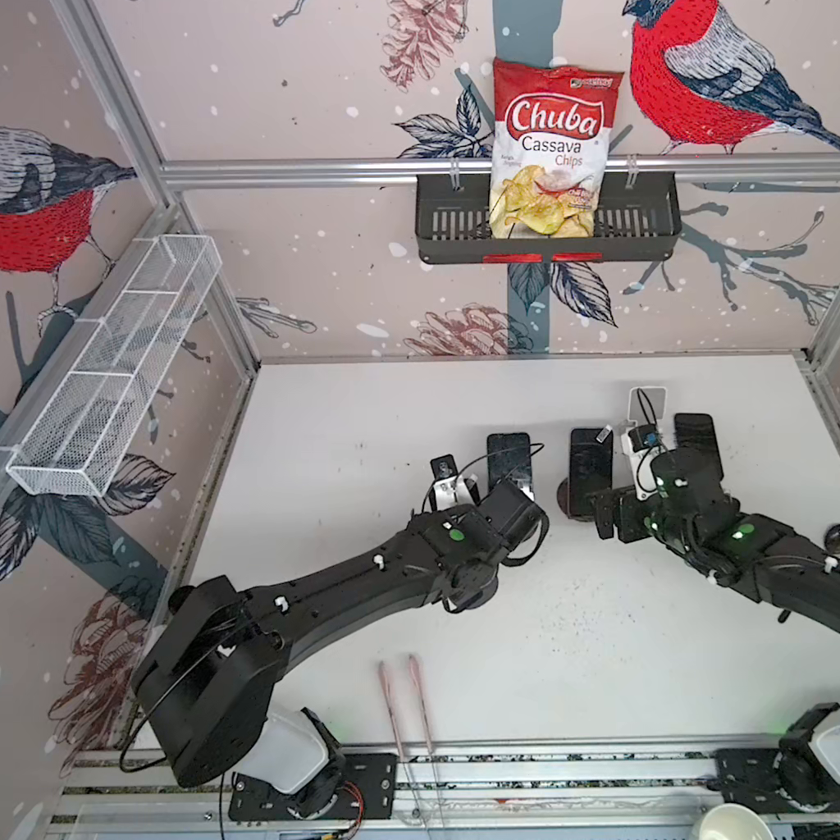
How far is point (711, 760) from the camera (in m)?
0.774
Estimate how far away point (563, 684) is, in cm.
83.5
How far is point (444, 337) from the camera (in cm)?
124.5
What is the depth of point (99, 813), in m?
0.736
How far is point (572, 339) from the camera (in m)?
1.250
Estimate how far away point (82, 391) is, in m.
0.748
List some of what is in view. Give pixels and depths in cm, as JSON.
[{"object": "pink chopstick", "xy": [413, 662], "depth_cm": 83.1}, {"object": "aluminium frame corner post", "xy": [224, 296], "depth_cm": 114.4}]
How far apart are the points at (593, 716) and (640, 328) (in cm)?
74.0
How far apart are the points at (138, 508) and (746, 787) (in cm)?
93.6
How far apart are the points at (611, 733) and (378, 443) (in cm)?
60.9
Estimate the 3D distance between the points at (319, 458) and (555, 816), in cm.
67.0
